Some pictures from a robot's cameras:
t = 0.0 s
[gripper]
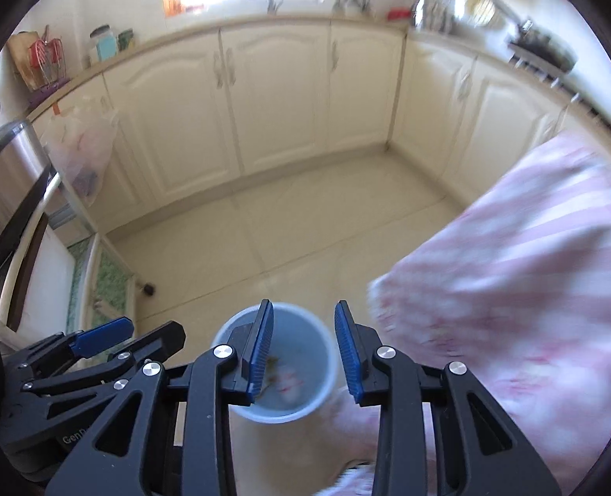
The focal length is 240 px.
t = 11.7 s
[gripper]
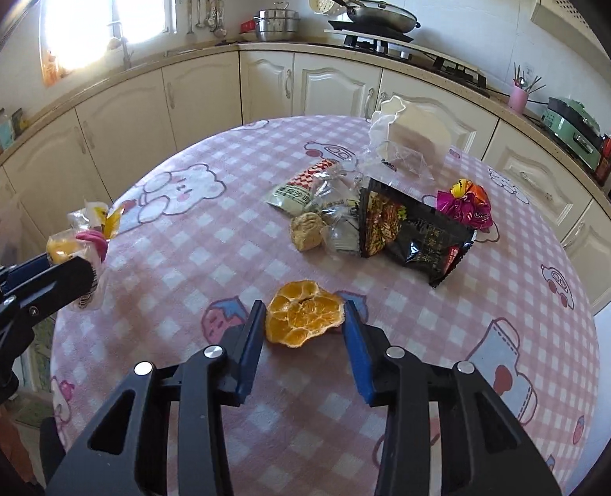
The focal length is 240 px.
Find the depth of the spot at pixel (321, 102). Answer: 34.0 in
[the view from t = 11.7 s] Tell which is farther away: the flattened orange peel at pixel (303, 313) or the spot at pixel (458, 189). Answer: the spot at pixel (458, 189)
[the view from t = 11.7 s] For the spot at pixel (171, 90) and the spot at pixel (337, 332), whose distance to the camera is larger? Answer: the spot at pixel (171, 90)
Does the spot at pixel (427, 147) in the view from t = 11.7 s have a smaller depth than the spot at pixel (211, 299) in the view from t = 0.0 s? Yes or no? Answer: yes
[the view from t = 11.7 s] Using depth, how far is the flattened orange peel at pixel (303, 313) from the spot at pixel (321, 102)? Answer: 38.3 in
